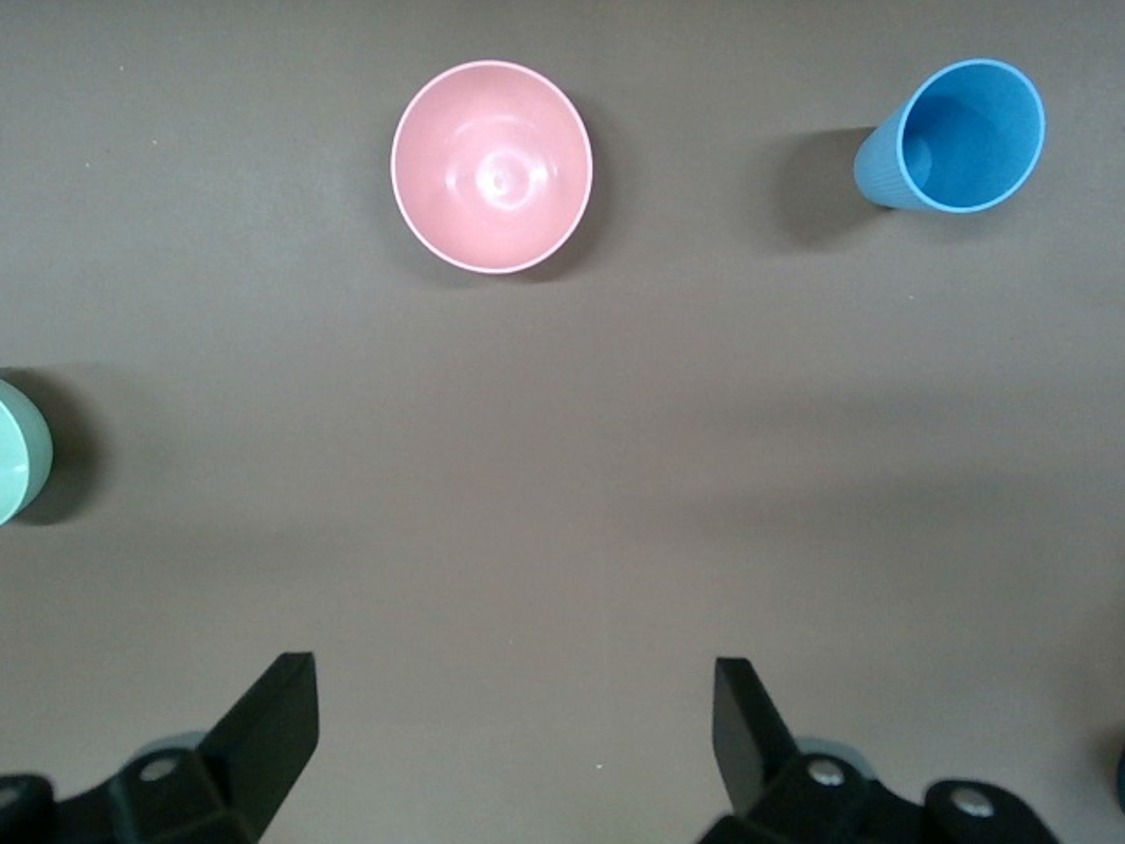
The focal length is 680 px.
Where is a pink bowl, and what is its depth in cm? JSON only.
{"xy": [489, 157], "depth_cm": 48.9}
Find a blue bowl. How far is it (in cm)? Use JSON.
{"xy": [25, 438], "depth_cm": 52.2}
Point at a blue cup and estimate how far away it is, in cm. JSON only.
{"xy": [958, 148], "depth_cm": 45.2}
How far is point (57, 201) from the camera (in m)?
0.523
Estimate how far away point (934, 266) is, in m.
0.503
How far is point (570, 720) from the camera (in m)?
0.598
